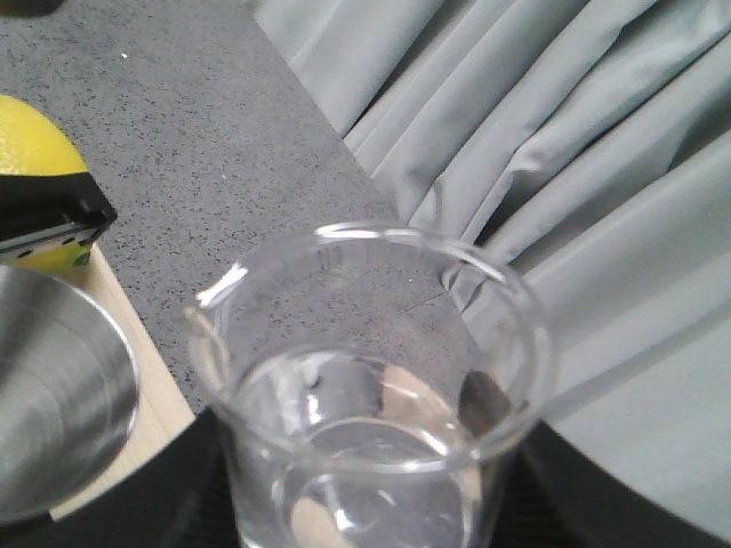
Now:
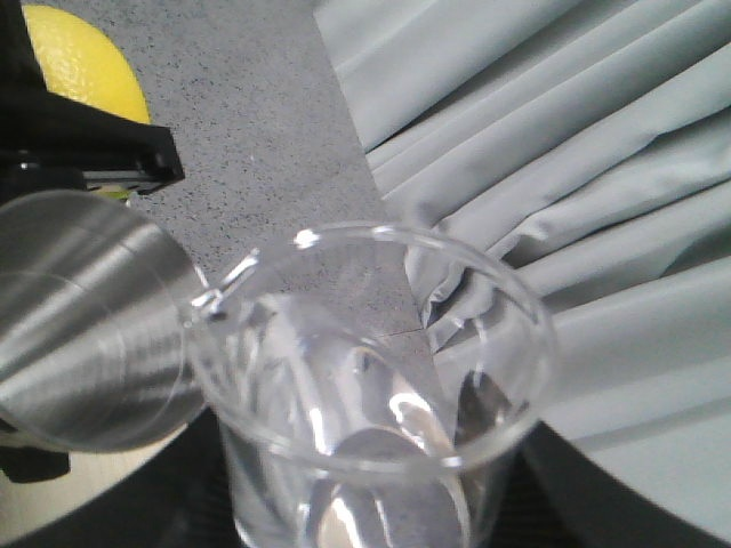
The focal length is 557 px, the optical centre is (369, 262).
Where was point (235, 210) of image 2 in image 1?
[219, 232]
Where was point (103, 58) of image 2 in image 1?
[19, 125]
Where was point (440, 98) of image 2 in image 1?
[399, 60]
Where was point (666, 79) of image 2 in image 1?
out of view
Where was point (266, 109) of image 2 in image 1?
[227, 124]
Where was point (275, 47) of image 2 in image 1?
[221, 61]
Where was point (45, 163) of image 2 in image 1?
moved
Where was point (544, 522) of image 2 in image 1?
on the gripper
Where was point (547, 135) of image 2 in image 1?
[513, 62]
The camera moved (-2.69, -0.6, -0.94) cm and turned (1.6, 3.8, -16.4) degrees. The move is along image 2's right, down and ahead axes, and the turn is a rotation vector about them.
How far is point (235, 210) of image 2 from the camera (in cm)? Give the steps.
Same point in image 1: (219, 232)
Lens distortion: small
Corrected for the turn = (219, 232) rotated by (-1.6, -3.8, 16.4) degrees = (192, 200)
Shift in x = 192 - 235 = -43 px
Pixels from centre = 192 - 369 = -177 px
Depth = (focal length · move right - pixels from centre · move ahead) / shift = (557 · (-2.69) - (-177) · (-0.94)) / (-43) = (-1498.33 - 166.38) / (-43) = -1664.71 / (-43) = 38.7 cm
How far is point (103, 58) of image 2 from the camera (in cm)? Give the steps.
Same point in image 1: (19, 125)
Lens distortion: small
Corrected for the turn = (19, 125) rotated by (-1.6, -3.8, 16.4) degrees = (23, 34)
Shift in x = 23 - 103 = -80 px
Pixels from centre = 23 - 369 = -346 px
Depth = (focal length · move right - pixels from centre · move ahead) / shift = (557 · (-2.69) - (-346) · (-0.94)) / (-80) = (-1498.33 - 325.24) / (-80) = -1823.57 / (-80) = 22.8 cm
